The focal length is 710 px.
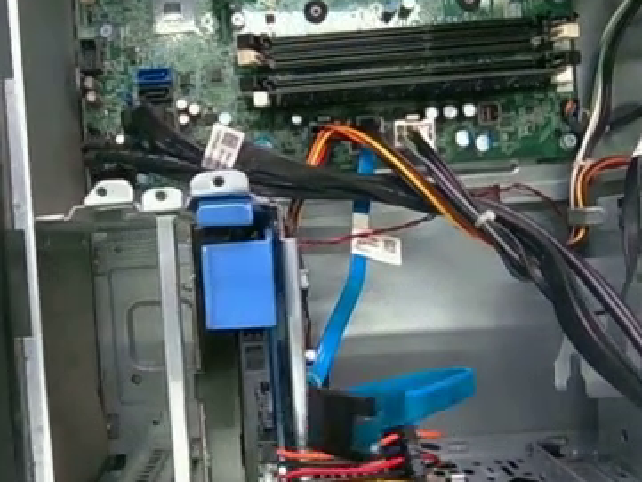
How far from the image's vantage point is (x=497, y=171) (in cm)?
37.1

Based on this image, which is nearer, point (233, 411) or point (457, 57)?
point (233, 411)

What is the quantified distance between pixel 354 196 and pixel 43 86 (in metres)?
0.138

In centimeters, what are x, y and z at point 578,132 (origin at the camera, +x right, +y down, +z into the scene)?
(12.4, -5.2, 36.1)

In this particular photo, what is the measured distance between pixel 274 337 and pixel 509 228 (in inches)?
5.15

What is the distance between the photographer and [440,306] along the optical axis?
38.0cm

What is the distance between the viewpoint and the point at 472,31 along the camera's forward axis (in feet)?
1.172

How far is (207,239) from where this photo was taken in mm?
215

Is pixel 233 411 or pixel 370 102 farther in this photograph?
pixel 370 102

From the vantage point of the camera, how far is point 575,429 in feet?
1.253

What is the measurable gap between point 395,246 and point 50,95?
16.4cm

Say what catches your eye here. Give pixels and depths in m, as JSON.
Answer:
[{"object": "metal drive cage", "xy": [112, 361], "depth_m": 0.361}]

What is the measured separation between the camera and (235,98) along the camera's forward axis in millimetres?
355

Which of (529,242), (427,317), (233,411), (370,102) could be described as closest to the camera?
(233,411)

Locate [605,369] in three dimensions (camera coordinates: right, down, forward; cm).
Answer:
(9.8, 4.5, 25.8)

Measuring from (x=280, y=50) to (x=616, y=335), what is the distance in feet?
0.647

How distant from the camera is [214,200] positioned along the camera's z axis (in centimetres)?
21.5

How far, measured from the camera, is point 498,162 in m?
0.370
